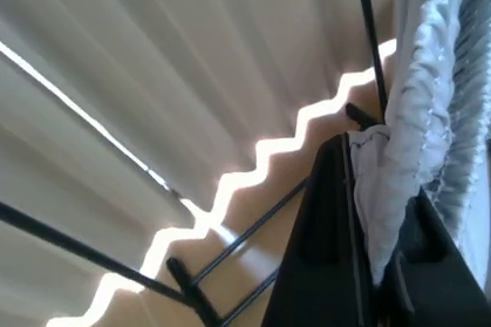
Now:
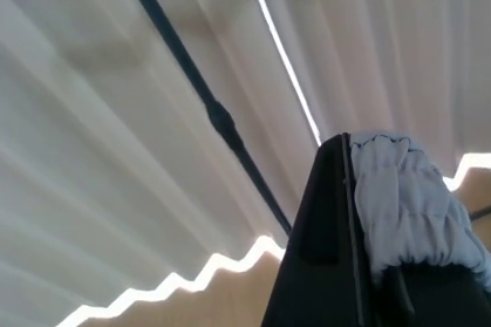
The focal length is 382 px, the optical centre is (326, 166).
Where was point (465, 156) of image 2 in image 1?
[301, 111]
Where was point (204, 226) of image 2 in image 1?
[11, 293]
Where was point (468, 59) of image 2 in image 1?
[251, 2]
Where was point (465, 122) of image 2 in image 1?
[283, 74]
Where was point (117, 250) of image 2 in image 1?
out of view
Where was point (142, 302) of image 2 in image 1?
out of view
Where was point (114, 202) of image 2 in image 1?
out of view
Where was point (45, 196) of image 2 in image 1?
out of view
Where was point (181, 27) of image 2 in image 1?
out of view
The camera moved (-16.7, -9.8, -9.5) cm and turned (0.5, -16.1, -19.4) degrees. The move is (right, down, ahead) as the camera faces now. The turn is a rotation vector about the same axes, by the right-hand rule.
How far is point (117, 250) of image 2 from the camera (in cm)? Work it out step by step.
Match in image 1: out of view, so can't triangulate
Depth ≈ 118.6 cm
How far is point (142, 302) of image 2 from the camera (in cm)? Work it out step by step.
Match in image 1: out of view, so can't triangulate
Depth ≈ 135.1 cm
